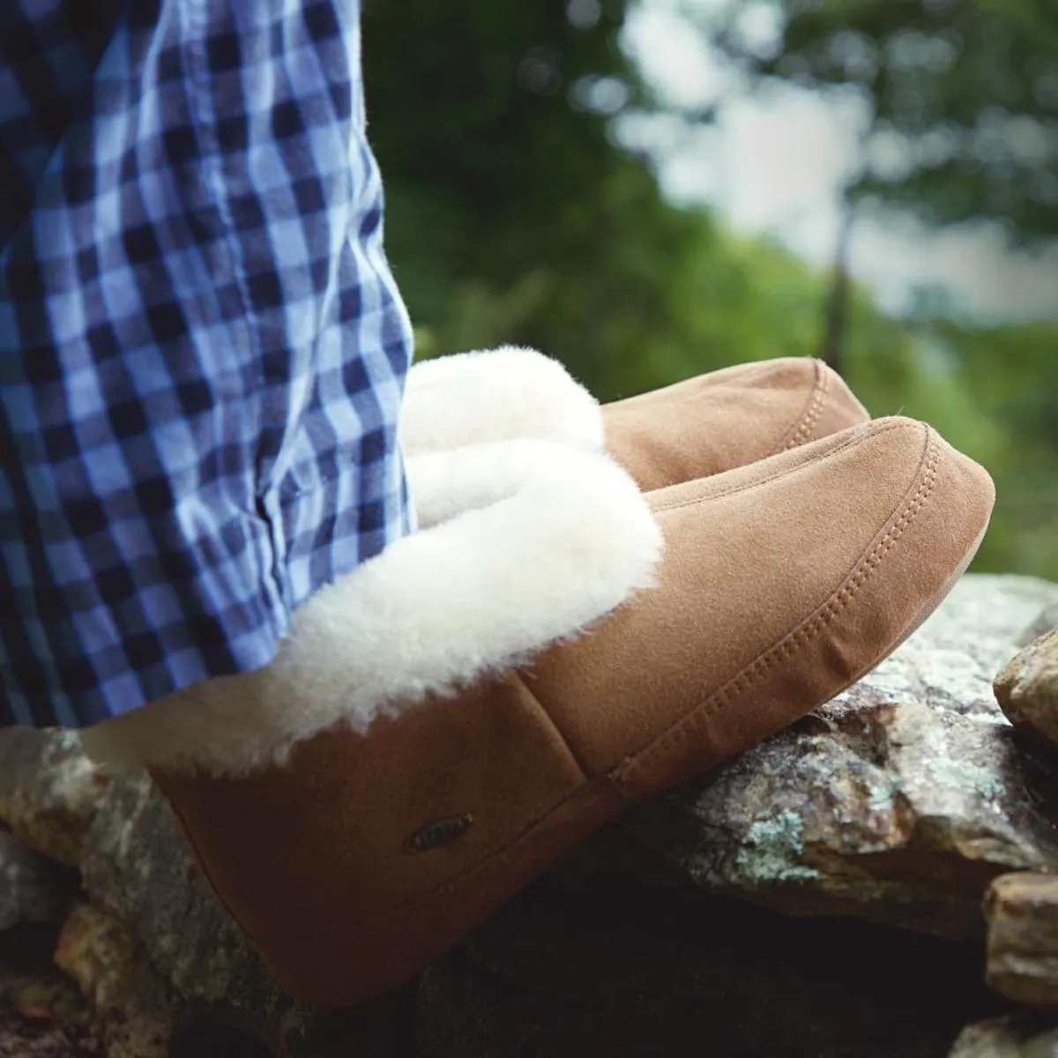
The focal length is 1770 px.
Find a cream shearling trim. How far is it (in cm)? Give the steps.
Pixel: (420, 609)
Opposite edges: (107, 766), (636, 487)
Apparent span = √((636 − 107)² + (766 − 487)²) = 598 px
True span ≈ 18.0 cm
Distance from the camera = focal length × true span / apparent span = 1770 × 18.0 / 598 = 53.3 cm
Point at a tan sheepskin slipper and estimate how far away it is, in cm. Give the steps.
Pixel: (511, 718)
Opposite edges: (200, 857), (974, 464)
Apparent span = √((974 − 200)² + (857 − 464)²) = 868 px
True span ≈ 27.4 cm
Distance from the camera = focal length × true span / apparent span = 1770 × 27.4 / 868 = 55.9 cm
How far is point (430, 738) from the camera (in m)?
0.545
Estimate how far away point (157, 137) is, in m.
0.479
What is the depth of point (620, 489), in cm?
56.4
